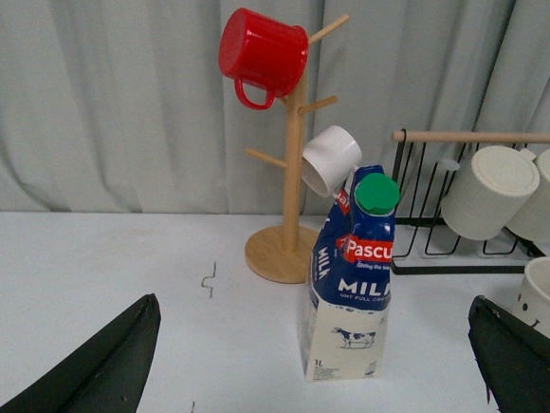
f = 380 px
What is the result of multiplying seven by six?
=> Forty-two.
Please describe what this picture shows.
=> The picture shows a milk carton on a white surface in front of a wooden stand holding a red mug and a white mug, with further white cups and a black rack to the right and a pale curtain behind.
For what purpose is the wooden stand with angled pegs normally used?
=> It is normally used for hanging mugs or cups.
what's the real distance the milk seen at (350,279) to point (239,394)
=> about 16.6 cm
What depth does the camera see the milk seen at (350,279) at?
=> about 28.3 cm
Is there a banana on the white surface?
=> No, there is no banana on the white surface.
